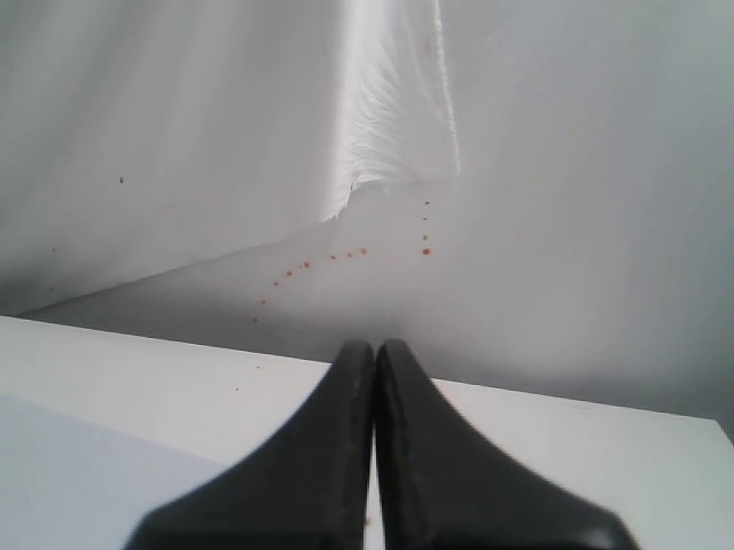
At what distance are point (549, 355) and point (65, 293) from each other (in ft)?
2.262

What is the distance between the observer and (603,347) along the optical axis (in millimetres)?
699

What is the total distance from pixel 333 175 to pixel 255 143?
0.112m

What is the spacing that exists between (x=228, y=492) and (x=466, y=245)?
65.4 centimetres

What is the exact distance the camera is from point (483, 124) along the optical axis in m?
0.656

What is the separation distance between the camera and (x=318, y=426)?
0.080 meters

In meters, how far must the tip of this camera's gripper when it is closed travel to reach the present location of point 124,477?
0.463

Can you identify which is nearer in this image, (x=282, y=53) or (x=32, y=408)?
(x=32, y=408)

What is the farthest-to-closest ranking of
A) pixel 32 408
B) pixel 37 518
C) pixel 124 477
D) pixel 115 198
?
pixel 115 198
pixel 32 408
pixel 124 477
pixel 37 518

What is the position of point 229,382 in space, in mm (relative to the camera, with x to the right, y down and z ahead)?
(-156, 150, 651)

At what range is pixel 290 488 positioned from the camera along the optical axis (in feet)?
0.204

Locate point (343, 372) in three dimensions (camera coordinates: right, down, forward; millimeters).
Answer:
(-4, 21, 99)

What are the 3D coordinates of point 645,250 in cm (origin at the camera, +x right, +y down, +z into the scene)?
(32.2, -0.1, 65.7)

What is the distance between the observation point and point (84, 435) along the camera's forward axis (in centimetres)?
54.5

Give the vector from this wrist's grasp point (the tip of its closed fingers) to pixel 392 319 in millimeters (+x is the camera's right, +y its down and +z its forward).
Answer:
(34, 56, 628)

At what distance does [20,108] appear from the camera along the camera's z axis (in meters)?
0.752

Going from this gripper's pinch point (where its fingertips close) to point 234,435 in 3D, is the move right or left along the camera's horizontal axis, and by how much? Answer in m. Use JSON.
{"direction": "left", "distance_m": 0.131}

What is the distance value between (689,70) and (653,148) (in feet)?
0.279

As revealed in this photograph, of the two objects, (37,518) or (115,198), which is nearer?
(37,518)

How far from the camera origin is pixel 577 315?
69.5 centimetres

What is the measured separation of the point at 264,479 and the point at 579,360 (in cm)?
71.0

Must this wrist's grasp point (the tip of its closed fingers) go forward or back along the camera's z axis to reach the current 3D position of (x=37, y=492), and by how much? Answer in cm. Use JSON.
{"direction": "forward", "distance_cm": 35.3}

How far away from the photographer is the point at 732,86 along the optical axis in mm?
593

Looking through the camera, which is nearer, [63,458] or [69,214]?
[63,458]

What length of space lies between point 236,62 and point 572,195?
1.387ft

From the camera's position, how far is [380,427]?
10.1cm

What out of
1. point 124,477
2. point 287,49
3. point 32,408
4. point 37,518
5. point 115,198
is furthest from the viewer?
point 115,198
